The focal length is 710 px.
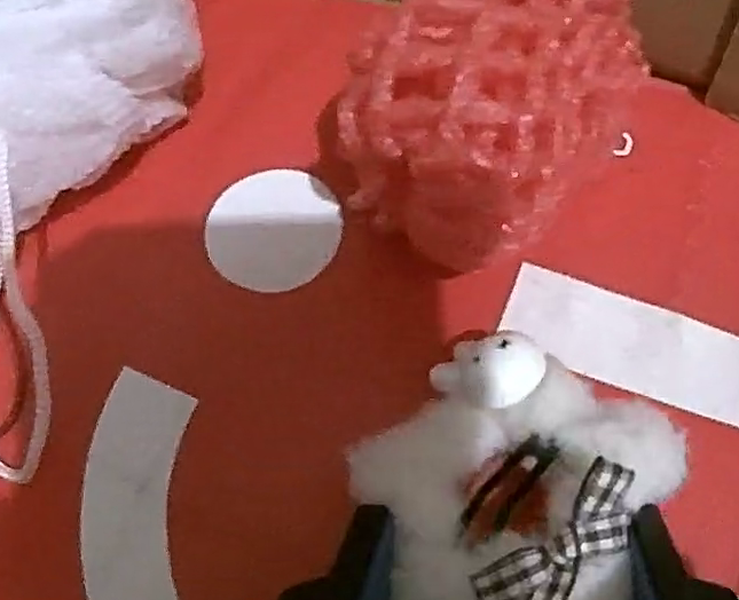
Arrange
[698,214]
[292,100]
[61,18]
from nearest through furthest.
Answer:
[61,18] < [698,214] < [292,100]

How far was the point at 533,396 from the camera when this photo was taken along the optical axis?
0.388 ft

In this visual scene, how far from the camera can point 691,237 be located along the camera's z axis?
149mm

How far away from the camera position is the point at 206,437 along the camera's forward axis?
14.0 cm

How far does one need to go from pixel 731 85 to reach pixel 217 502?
6.01 inches

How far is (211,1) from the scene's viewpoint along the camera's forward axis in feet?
0.644

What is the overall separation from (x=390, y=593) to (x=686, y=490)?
6.4 cm

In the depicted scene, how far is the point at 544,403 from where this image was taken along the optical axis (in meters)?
0.118

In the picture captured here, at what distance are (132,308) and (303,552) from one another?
66 mm

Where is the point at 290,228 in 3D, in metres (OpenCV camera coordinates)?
(-0.018, -0.016, 0.159)

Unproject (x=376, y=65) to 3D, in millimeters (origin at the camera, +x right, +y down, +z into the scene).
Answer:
(0, -37, 107)

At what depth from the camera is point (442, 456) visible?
0.389ft

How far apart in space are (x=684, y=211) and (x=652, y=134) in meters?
0.022

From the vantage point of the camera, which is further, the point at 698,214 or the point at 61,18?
the point at 698,214

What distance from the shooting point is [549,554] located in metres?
0.100

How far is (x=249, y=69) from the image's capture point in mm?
182

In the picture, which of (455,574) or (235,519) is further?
(235,519)

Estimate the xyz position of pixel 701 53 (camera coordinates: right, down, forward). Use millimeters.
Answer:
(78, -62, 150)

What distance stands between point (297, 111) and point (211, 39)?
0.135 feet

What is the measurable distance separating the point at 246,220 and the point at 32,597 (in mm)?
96

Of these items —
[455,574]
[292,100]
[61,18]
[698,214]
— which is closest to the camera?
[455,574]

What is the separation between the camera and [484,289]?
0.492 feet
